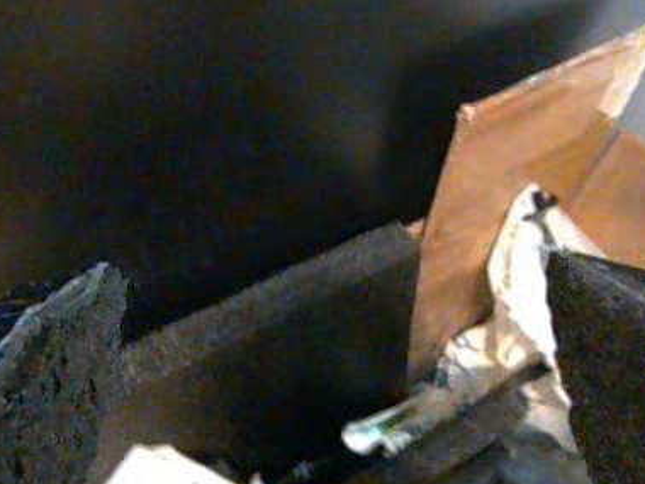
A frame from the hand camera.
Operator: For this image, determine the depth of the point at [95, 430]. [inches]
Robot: It's 3.7 in away.
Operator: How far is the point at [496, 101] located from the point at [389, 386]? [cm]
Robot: Roughly 22.7 cm.
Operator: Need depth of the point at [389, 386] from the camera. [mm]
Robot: It's roughly 480 mm from the lens.
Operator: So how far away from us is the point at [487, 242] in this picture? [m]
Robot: Close to 0.446 m.
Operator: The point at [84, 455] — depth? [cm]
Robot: I'd say 9.1 cm.
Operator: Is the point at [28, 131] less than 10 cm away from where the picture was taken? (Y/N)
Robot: N
